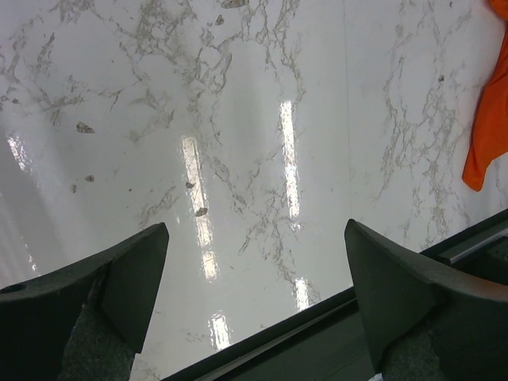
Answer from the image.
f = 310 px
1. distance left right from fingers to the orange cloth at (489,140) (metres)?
right: 0.326m
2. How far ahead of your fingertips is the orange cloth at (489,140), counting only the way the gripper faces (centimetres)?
24.9cm
